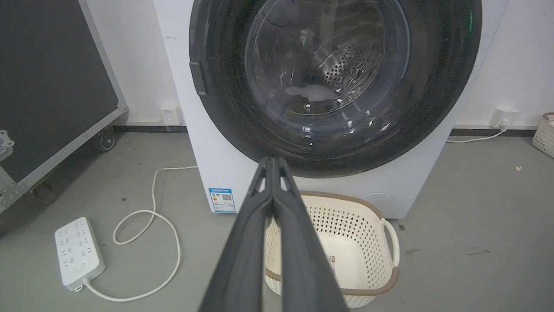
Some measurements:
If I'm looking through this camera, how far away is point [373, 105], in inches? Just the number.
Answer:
17.6
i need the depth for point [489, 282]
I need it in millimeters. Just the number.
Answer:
514
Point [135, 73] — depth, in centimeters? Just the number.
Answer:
101.2
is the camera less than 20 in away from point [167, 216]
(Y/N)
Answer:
N
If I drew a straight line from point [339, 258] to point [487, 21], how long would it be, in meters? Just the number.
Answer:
0.606
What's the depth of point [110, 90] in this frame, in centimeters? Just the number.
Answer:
100.2
